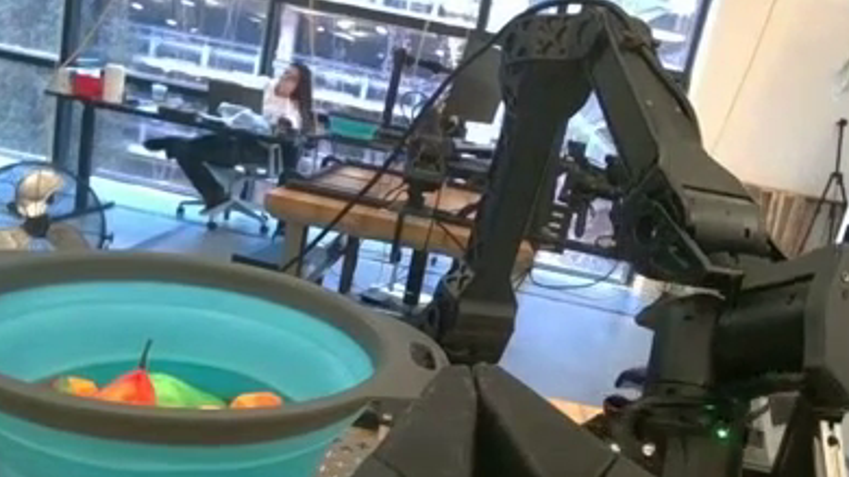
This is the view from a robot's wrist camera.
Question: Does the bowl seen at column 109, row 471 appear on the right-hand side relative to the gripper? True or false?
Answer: false

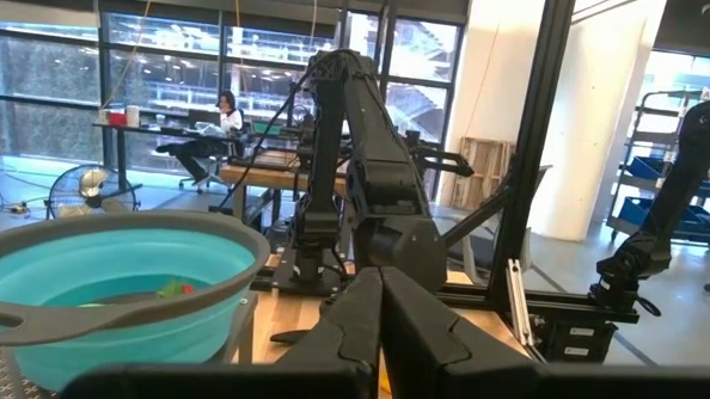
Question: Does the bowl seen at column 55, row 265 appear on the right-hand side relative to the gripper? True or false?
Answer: false

